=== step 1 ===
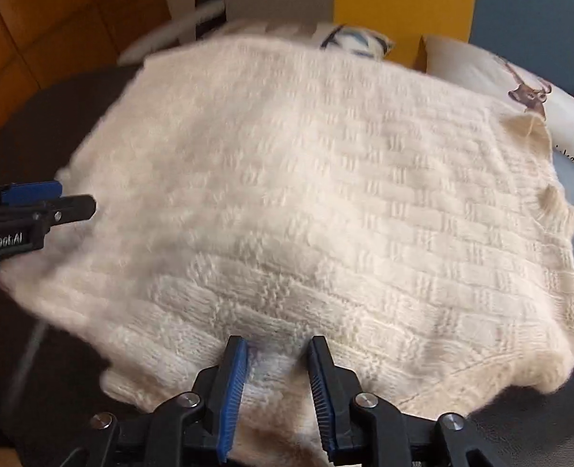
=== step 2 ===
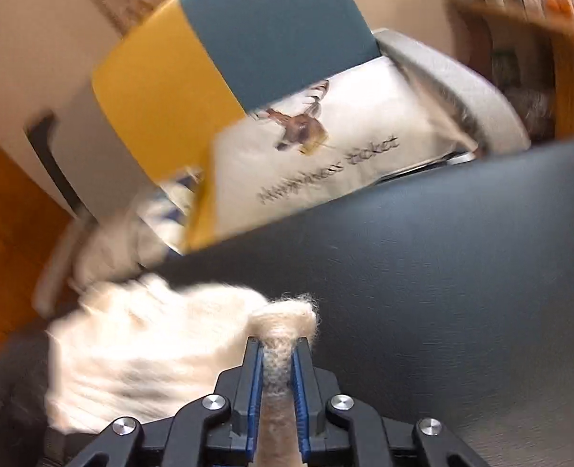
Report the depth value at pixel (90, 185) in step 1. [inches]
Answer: 7.6 in
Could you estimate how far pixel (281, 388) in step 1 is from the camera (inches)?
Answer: 4.1 in
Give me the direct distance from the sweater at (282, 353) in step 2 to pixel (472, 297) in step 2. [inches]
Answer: 3.6 in
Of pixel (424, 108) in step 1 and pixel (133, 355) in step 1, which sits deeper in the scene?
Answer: pixel (424, 108) in step 1
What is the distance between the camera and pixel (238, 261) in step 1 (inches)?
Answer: 4.8 in
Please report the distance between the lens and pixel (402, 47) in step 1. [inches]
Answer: 24.6 in
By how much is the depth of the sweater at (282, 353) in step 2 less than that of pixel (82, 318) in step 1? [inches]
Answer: 0.9 in
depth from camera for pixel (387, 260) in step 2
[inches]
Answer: 5.8 in
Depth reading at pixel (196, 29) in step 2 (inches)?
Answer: 21.1 in
